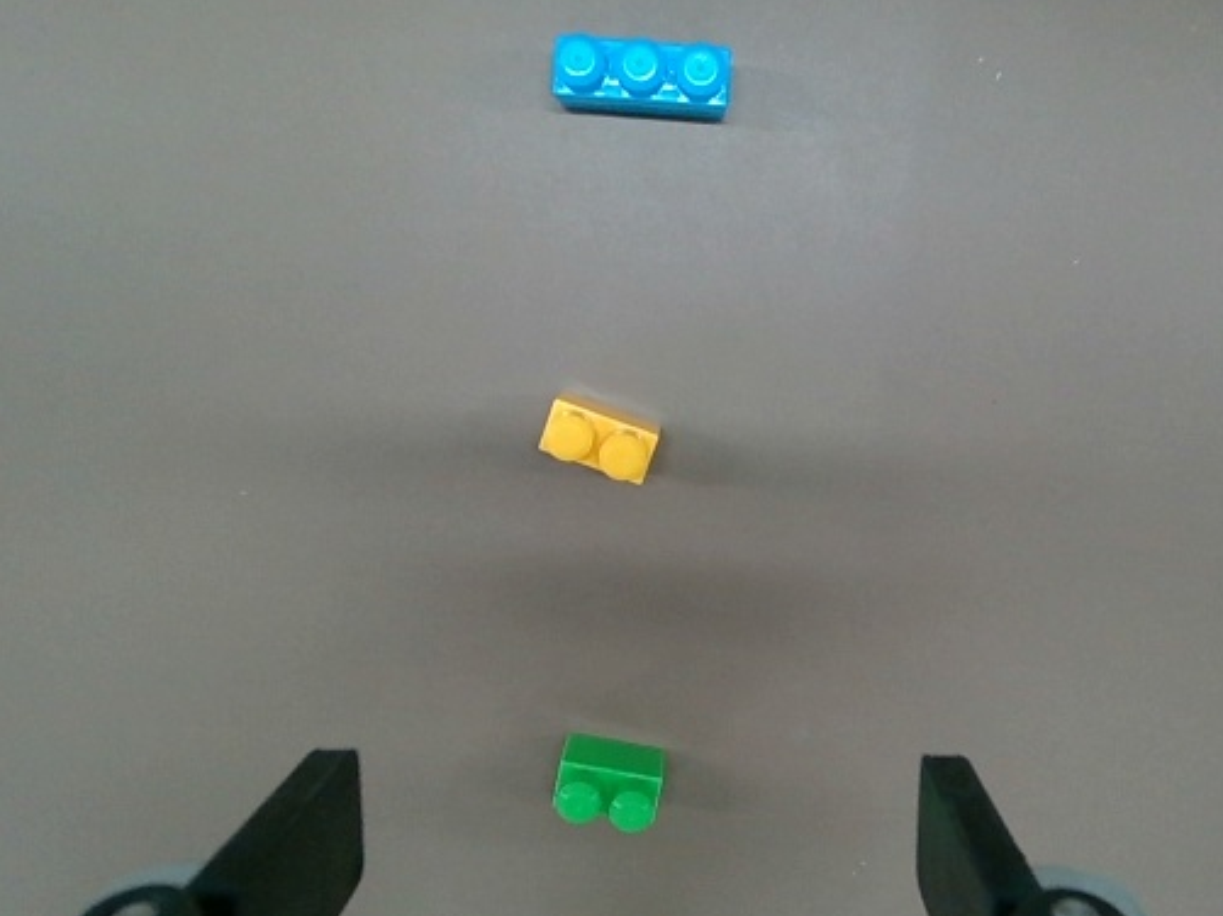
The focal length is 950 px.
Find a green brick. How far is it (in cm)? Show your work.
Pixel: (612, 780)
Endpoints: (555, 775), (661, 792)
Span in the image = √((661 − 555)² + (792 − 775)²) = 107 px
Actual span ≈ 6.5 cm
Distance = focal length × actual span ÷ span in the image = 950 × 6.5 ÷ 107 = 57.7 cm
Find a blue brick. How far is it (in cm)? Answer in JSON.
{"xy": [641, 74], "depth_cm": 49.6}
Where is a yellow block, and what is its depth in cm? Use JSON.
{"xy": [602, 439], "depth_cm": 53.3}
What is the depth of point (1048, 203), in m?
0.560
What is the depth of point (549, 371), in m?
0.567
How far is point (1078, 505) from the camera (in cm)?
58.9
